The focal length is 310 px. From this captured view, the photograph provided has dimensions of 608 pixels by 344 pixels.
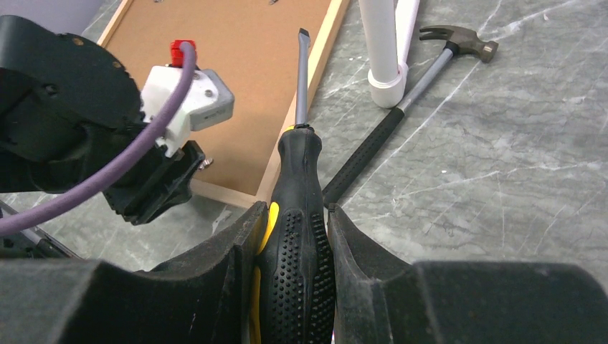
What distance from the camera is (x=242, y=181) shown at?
356 mm

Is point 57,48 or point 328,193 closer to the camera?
point 57,48

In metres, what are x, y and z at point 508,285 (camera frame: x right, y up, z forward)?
(0.020, -0.012, 0.032)

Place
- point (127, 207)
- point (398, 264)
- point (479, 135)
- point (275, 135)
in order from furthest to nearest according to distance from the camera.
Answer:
point (275, 135) → point (479, 135) → point (127, 207) → point (398, 264)

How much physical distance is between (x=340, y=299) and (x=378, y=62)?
237 millimetres

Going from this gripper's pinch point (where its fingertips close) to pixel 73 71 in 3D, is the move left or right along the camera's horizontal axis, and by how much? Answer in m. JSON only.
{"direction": "left", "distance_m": 0.118}

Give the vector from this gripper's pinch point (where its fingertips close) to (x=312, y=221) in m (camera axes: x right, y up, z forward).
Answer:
(0.007, 0.000, -0.032)

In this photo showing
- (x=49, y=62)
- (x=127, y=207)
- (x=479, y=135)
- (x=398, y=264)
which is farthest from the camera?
(x=479, y=135)

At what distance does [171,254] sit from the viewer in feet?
1.19

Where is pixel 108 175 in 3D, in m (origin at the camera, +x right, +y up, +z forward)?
(-0.116, -0.003, 0.177)

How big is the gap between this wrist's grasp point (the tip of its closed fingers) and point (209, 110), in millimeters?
141

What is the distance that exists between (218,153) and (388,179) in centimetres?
20.5

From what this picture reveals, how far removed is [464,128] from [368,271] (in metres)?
0.28

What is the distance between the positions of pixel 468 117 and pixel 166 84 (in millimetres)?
280

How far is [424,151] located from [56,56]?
11.54 inches

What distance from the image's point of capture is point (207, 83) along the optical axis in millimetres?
251

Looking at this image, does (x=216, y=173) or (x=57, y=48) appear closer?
(x=57, y=48)

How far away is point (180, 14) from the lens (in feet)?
1.69

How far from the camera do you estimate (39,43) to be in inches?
5.92

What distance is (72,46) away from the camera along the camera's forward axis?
0.538 feet

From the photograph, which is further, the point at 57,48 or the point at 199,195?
the point at 199,195

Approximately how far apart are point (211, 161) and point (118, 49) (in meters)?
0.33

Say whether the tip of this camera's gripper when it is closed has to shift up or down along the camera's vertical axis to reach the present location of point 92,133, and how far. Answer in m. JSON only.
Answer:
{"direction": "up", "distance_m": 0.039}

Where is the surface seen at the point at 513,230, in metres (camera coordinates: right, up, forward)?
(0.175, -0.051, 0.264)

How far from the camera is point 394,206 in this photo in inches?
11.94

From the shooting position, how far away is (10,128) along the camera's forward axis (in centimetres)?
16.2

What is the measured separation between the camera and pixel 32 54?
0.15m
